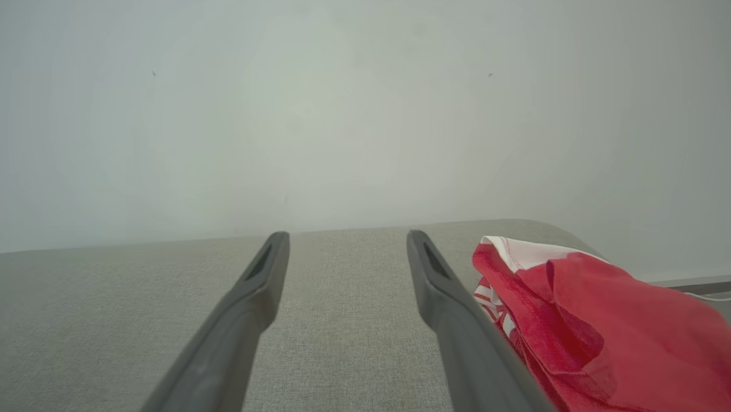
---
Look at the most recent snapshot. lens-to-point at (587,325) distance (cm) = 14.5
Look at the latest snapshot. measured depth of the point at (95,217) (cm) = 55.0
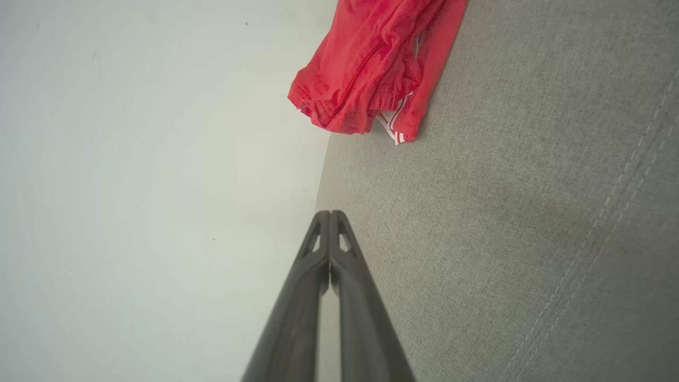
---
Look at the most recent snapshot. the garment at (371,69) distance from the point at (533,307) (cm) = 18.9
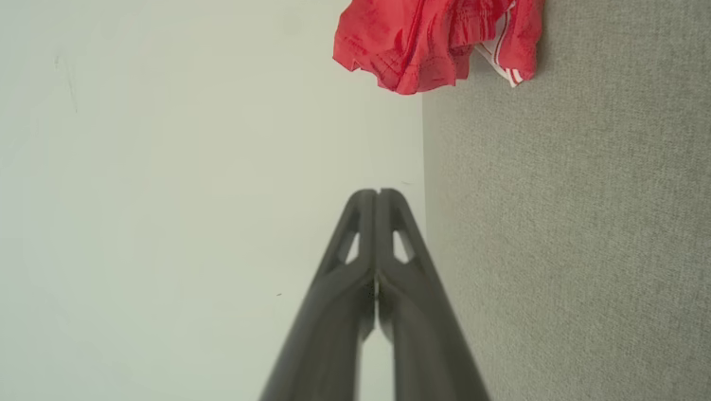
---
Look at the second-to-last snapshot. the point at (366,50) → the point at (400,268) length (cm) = 18.3
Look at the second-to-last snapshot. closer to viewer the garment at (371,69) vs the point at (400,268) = garment at (371,69)
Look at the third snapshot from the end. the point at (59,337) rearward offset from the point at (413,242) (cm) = 15.7
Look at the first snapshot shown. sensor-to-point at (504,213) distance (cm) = 56.6
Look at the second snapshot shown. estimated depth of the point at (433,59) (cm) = 19.1
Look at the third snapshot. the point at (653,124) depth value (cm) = 16.9
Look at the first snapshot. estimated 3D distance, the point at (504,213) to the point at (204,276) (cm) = 50.8
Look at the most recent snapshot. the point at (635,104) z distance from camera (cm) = 17.4
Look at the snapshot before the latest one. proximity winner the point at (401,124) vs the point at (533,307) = point at (533,307)
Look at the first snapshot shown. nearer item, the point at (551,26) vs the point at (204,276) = point at (204,276)
